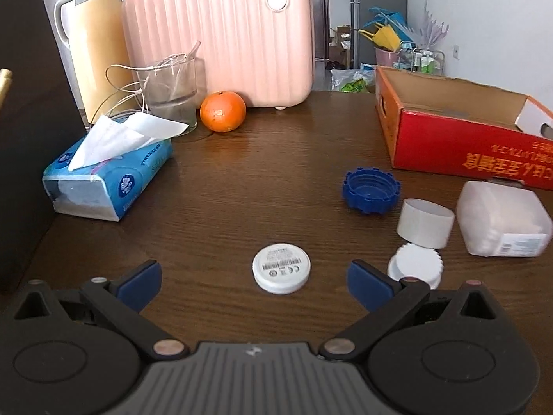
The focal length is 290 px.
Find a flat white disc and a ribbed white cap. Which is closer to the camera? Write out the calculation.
Flat white disc: pixel (282, 268), depth ≈ 19.2 cm
Ribbed white cap: pixel (416, 266), depth ≈ 17.1 cm
Comparison: 17.1 < 19.2
Closer to the camera: ribbed white cap
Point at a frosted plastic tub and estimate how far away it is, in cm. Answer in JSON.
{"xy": [502, 221], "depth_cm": 16.1}
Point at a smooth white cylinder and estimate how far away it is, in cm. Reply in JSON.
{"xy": [426, 223], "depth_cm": 18.0}
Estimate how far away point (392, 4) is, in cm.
215.2
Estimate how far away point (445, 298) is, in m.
0.079
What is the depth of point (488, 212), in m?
0.170
